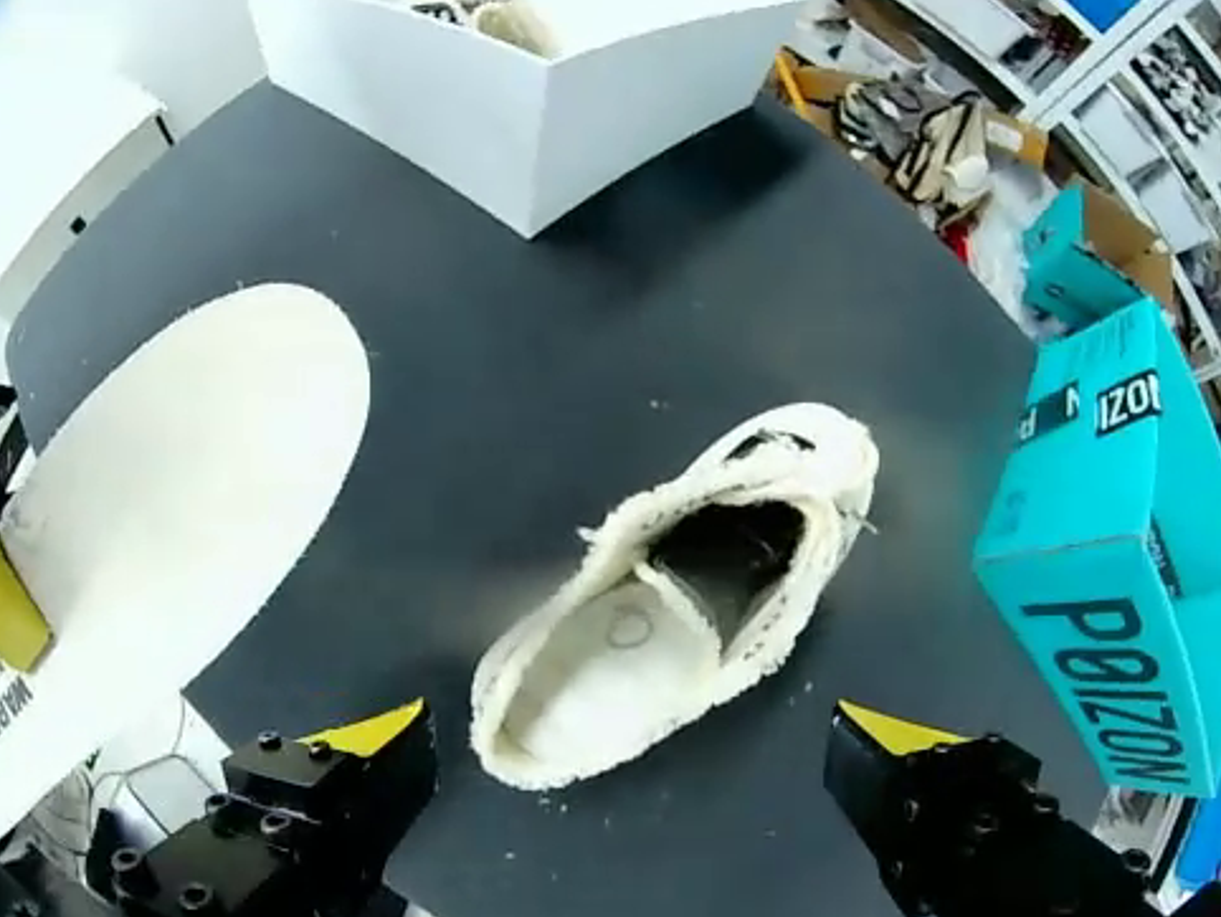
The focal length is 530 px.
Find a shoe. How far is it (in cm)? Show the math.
Pixel: (675, 599)
Endpoints: (616, 508), (738, 695)
Size in pixels = √((738 - 616)² + (695 - 508)²) = 223 px
Real size ≈ 8.5 cm
Distance from the camera = focal length · real size / size in pixels = 530 · 8.5 / 223 = 20.2 cm
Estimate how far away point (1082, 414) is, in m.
0.30
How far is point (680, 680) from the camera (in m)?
0.27
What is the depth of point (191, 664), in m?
0.10
